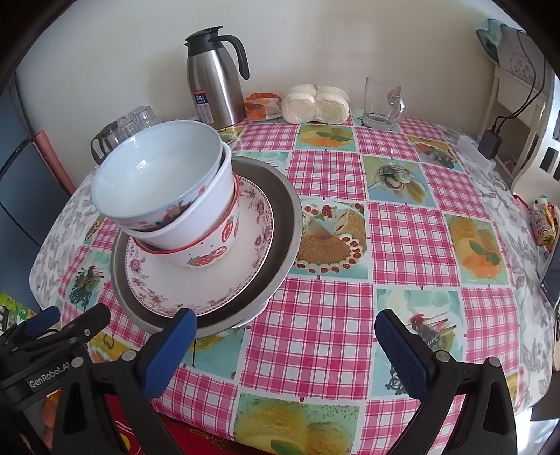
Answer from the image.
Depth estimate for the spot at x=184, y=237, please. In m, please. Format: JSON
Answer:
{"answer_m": 0.144}
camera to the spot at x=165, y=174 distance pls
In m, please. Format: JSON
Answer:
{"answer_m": 0.159}
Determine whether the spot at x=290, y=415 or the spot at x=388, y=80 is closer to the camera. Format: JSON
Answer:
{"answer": "spot at x=290, y=415"}
